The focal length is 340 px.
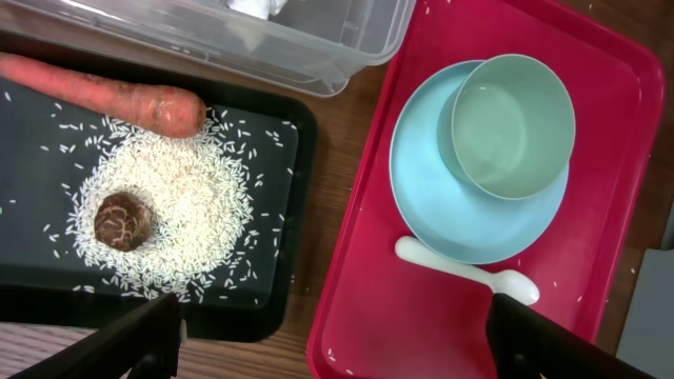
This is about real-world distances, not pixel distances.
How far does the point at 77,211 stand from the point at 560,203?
1.451ft

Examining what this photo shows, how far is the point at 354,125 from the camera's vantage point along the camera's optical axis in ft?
1.003

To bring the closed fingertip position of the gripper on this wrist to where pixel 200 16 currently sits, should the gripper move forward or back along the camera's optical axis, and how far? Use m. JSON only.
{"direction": "forward", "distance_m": 0.109}

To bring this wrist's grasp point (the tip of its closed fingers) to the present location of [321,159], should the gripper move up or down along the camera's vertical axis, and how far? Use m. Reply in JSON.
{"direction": "up", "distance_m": 0.061}

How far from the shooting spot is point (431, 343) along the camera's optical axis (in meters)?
0.330

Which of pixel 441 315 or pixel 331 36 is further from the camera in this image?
pixel 441 315

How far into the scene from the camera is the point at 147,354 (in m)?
0.080

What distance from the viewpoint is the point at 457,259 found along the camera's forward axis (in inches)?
12.28

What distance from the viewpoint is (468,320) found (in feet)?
1.105

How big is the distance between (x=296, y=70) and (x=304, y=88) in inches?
0.83

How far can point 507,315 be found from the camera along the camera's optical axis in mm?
85

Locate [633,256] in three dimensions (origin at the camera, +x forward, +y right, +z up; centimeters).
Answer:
(38.0, 33.2, -7.4)

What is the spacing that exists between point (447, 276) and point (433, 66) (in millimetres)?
199

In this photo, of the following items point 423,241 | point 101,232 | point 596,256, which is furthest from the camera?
point 596,256

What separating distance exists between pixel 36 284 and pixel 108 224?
83mm

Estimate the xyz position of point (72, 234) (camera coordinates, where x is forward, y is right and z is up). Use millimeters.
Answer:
(259, -203, -33)

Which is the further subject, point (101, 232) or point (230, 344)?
point (230, 344)

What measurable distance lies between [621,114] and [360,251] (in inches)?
12.73

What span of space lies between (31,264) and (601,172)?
53.2 cm

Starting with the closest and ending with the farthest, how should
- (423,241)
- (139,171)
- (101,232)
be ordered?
1. (101,232)
2. (139,171)
3. (423,241)

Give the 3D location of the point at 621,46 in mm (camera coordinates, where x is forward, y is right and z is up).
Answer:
(352, 296, 150)

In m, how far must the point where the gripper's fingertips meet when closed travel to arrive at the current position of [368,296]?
0.230

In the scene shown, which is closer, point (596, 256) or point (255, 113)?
point (255, 113)

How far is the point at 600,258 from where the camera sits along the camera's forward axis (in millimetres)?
363

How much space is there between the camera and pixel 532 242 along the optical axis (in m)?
0.323

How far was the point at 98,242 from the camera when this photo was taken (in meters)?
0.262

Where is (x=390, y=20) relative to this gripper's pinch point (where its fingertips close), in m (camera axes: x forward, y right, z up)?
(0.112, 0.033, 0.137)
